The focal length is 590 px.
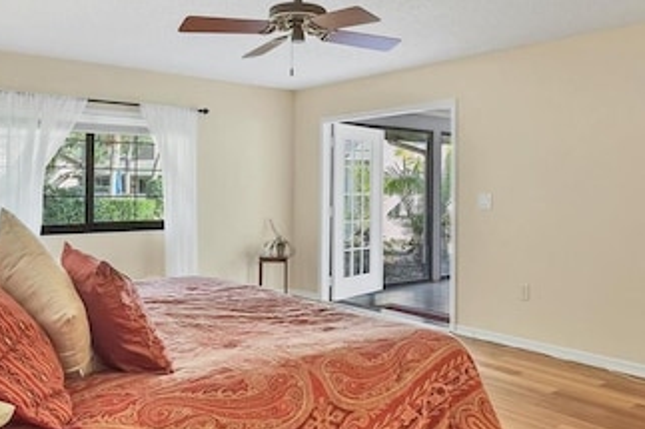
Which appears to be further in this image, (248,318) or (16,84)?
(16,84)

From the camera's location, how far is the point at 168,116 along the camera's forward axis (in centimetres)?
567

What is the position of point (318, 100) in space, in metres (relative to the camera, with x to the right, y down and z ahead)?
(-0.03, -1.25, 6.47)

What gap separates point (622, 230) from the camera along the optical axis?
414cm

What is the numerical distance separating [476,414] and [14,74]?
14.9 ft

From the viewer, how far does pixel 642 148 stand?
4.03 metres

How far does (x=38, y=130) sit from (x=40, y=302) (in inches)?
147

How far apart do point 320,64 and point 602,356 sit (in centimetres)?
328

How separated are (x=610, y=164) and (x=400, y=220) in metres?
4.19

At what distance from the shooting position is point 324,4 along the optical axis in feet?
11.7

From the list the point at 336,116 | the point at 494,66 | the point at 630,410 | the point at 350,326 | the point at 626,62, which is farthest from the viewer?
the point at 336,116

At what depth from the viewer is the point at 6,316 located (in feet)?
4.91

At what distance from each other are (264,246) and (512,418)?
3.74 metres

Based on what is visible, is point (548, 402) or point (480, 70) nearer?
point (548, 402)

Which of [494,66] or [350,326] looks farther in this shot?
[494,66]

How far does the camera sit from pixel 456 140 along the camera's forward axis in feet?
16.9

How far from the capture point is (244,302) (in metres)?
2.90

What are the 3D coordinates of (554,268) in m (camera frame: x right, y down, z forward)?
(1.79, 0.41, 4.53)

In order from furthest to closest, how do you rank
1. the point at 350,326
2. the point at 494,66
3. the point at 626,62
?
the point at 494,66 > the point at 626,62 > the point at 350,326

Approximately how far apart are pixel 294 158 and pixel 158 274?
2.02 m

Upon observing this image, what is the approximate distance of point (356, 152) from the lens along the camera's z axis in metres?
6.69

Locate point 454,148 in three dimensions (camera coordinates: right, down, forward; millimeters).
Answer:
(1169, -584, 5182)

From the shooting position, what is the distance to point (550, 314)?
4564 millimetres
